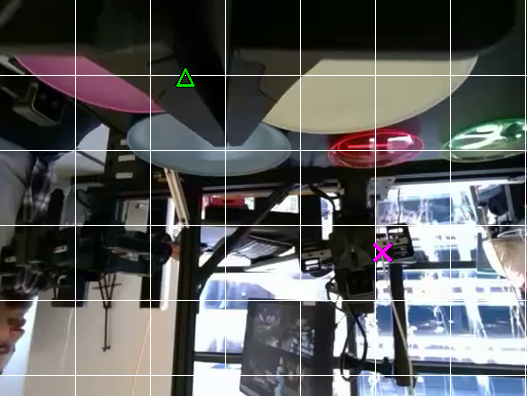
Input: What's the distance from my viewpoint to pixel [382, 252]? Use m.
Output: 0.57 m
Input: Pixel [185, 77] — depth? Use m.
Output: 0.06 m
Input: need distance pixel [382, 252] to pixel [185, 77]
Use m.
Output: 0.56 m
